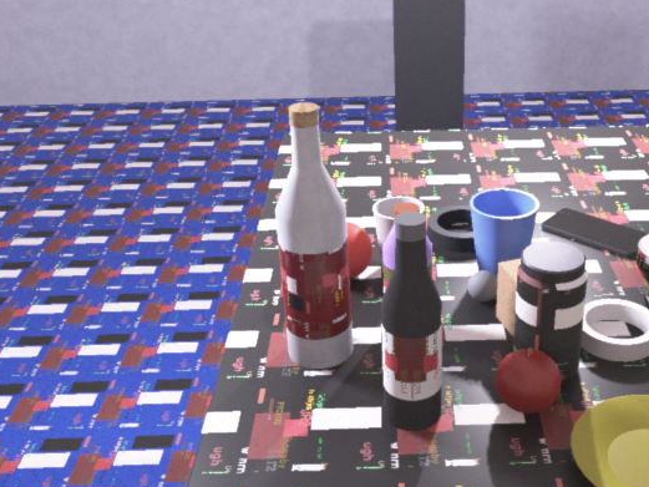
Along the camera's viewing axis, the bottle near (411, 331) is eight hundred twenty millimetres out.
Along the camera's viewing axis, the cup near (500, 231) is one thousand sixty millimetres out.
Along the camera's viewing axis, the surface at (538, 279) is eight hundred seventy millimetres out.
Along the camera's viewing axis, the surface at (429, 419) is eight hundred seventy-six millimetres out.
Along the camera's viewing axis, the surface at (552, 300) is eight hundred seventy-one millimetres out.
